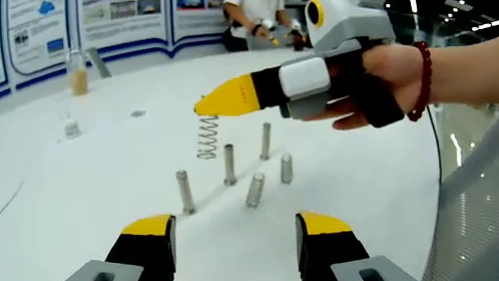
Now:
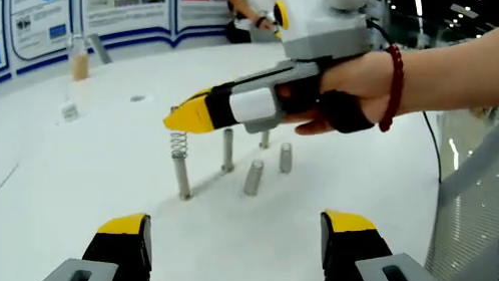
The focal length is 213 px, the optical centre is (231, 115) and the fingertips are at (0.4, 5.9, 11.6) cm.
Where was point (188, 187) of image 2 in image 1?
[192, 202]
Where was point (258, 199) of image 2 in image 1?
[261, 209]
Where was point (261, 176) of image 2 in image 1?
[262, 187]
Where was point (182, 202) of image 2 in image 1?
[187, 216]
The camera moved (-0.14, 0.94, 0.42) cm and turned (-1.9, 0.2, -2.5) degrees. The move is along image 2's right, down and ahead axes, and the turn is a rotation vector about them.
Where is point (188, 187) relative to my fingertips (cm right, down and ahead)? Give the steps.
In image 1: (192, 202)
Lens distortion: small
Corrected for the turn = (192, 202) rotated by (1.9, -0.2, 2.5) degrees = (188, 192)
Disparity in y = 192 − 187 = 5 px, too small to triangulate
Depth ≈ 22.0 cm
Right of the camera ≈ -4.7 cm
Down from the camera ≈ 7.8 cm
Offset = (right, down, depth) − fingertips = (-4.7, 7.8, 22.0) − (0.4, 5.9, 11.6) = (-5.1, 1.9, 10.4) cm
Between the fingers? no
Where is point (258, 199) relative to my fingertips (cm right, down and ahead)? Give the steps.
In image 1: (261, 209)
Lens distortion: small
Corrected for the turn = (261, 209) rotated by (1.9, -0.2, 2.5) degrees = (256, 202)
Disparity in y = 202 − 199 = 3 px, too small to triangulate
Depth ≈ 22.7 cm
Right of the camera ≈ 3.0 cm
Down from the camera ≈ 9.4 cm
Offset = (right, down, depth) − fingertips = (3.0, 9.4, 22.7) − (0.4, 5.9, 11.6) = (2.6, 3.5, 11.1) cm
Between the fingers? no
